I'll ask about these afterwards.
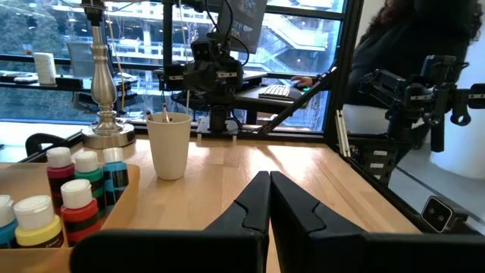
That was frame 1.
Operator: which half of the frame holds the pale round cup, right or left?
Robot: left
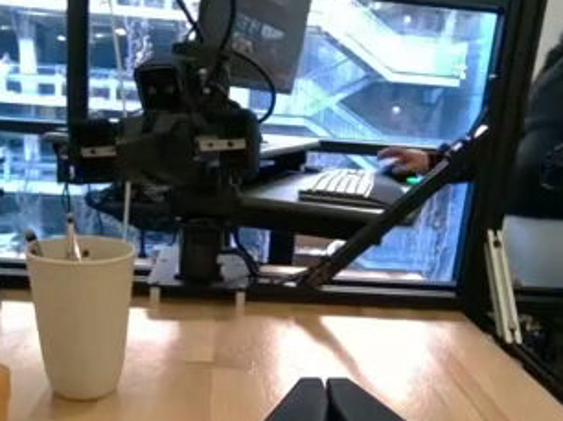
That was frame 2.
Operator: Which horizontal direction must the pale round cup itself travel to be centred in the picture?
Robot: right
